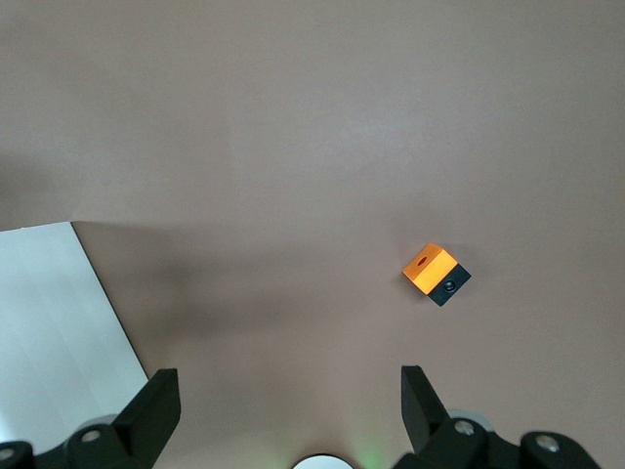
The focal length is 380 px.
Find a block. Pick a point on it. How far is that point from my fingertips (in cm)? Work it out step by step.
Where the fingertips would meet: at (290, 373), depth ≈ 16.4 cm
Block: at (437, 274), depth ≈ 59.3 cm
Forward = object depth - fingertip depth = 59.3 - 16.4 = 42.9 cm
Right of the fingertips ≈ 20.2 cm
Down from the fingertips ≈ 0.0 cm
Total distance = sqrt(forward^2 + right^2 + down^2) = sqrt(42.9^2 + 20.2^2 + 0.0^2) = 47.4 cm
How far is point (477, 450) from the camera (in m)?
0.10
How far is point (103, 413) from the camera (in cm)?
56.0
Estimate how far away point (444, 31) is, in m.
0.61
